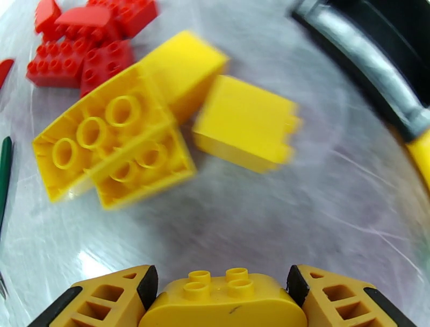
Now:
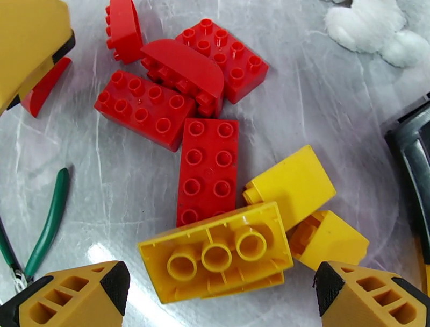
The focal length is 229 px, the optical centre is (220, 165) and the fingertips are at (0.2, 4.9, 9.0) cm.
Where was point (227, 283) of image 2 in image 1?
[105, 159]
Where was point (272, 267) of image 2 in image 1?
[149, 129]
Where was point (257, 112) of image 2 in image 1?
[156, 38]
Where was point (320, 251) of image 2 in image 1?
[223, 119]
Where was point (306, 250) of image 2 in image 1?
[204, 119]
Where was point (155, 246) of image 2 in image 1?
[43, 137]
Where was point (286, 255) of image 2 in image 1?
[158, 110]
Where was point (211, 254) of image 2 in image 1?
[89, 131]
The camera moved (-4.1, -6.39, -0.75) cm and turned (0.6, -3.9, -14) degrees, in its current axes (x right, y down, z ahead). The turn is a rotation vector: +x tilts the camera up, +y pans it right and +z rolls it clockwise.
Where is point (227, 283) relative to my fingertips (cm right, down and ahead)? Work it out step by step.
Same point in image 1: (105, 159)
Lens distortion: too large to triangulate
Depth by eye ≈ 9.1 cm
Right of the camera ≈ 0.3 cm
Down from the camera ≈ 5.2 cm
Offset = (right, down, depth) − fingertips = (0.3, 5.2, 9.1) − (0.2, 4.9, 9.0) = (0.1, 0.3, 0.1) cm
Would closing now pinch that exact spot? yes
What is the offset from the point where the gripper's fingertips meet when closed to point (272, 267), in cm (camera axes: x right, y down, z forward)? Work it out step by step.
Same point in image 1: (149, 129)
Lens distortion: too large to triangulate
Depth by eye ≈ 9.2 cm
Right of the camera ≈ 2.3 cm
Down from the camera ≈ 4.6 cm
Offset = (right, down, depth) − fingertips = (2.3, 4.6, 9.2) − (0.2, 4.9, 9.0) = (2.1, -0.3, 0.2) cm
Would closing now pinch that exact spot? maybe
